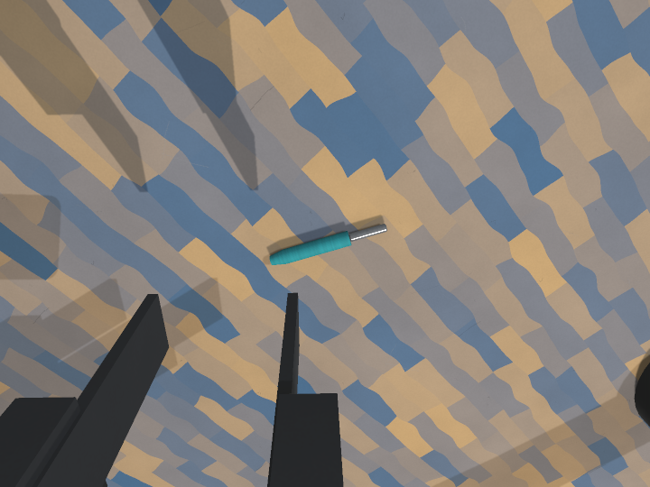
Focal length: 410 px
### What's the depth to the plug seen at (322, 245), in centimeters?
19.0 centimeters

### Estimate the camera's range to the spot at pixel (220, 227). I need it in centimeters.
19.1 centimeters

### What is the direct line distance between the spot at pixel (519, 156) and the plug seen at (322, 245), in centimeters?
9.7 centimeters

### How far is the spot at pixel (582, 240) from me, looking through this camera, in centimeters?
20.1 centimeters

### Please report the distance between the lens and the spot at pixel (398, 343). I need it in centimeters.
22.4 centimeters

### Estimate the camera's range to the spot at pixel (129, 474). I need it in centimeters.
26.0 centimeters

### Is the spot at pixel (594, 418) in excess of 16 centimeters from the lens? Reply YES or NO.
YES

